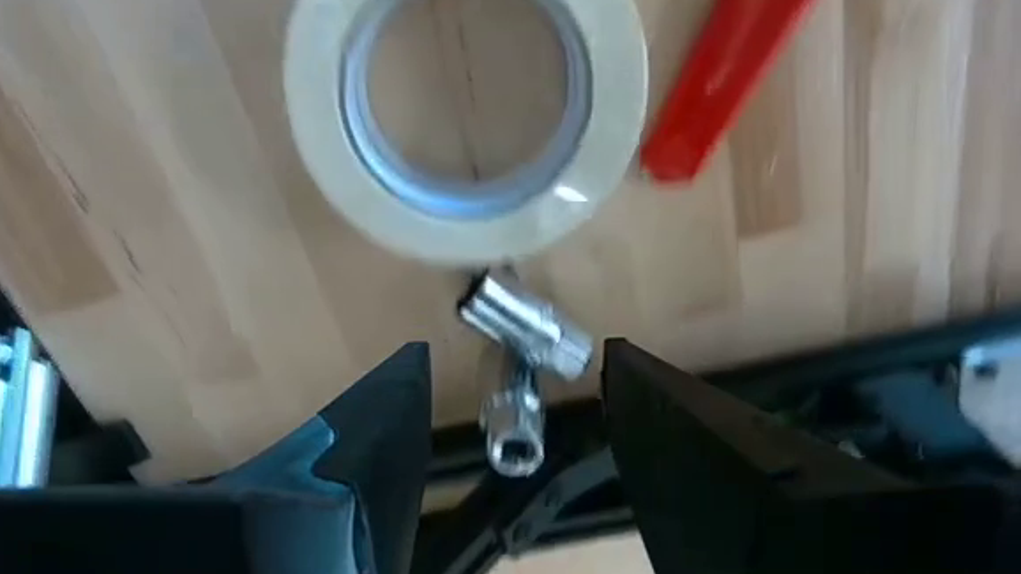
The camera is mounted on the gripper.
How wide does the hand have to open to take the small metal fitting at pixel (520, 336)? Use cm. About 2.4 cm across.
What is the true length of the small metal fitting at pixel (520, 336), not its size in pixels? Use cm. My estimate is 6.0 cm.
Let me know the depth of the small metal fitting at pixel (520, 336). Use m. Roughly 0.238 m from the viewpoint.
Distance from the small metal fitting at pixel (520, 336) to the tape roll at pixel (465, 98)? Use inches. About 3.9 in, straight-line.
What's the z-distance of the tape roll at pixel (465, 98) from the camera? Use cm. I'd estimate 21.7 cm.
